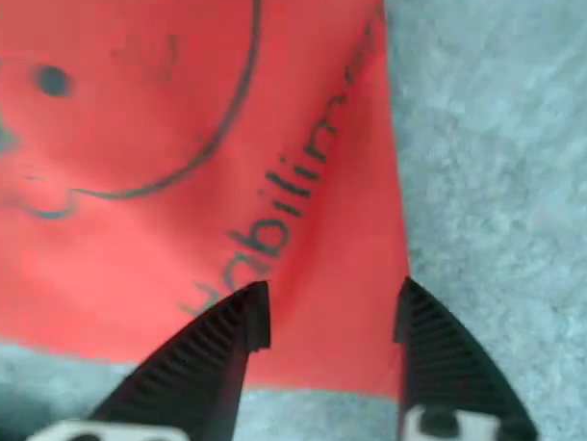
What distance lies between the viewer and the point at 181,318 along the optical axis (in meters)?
0.16

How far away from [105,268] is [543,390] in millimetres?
180

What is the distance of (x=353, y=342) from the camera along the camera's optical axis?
0.534 ft

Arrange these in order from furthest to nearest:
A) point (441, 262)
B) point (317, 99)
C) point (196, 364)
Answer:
point (441, 262)
point (317, 99)
point (196, 364)

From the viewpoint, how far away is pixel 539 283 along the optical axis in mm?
168

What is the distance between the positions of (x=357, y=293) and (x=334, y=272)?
1.1 cm

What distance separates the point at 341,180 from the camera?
150mm

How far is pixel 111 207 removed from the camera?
15.3cm

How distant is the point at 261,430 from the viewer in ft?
0.63

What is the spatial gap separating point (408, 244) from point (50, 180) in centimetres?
13.1

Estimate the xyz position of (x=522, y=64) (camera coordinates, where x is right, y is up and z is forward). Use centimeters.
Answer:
(7.8, 5.3, 14.9)

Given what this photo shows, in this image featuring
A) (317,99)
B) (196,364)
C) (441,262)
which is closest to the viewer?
(196,364)

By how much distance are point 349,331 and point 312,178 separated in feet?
0.19

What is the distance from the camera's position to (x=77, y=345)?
0.17 meters

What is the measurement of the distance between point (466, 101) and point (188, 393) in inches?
5.11

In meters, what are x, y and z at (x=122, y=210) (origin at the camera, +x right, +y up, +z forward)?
(-0.060, 0.004, 0.152)

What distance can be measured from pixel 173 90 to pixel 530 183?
0.428ft

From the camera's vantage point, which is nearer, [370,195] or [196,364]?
[196,364]

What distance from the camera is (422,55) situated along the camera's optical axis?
15.0 cm

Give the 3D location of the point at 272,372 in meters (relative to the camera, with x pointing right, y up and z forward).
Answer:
(-0.008, -0.058, 0.168)

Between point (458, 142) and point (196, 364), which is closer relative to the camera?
point (196, 364)

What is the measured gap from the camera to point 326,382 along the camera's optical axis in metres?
0.17

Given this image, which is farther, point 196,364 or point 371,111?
point 371,111
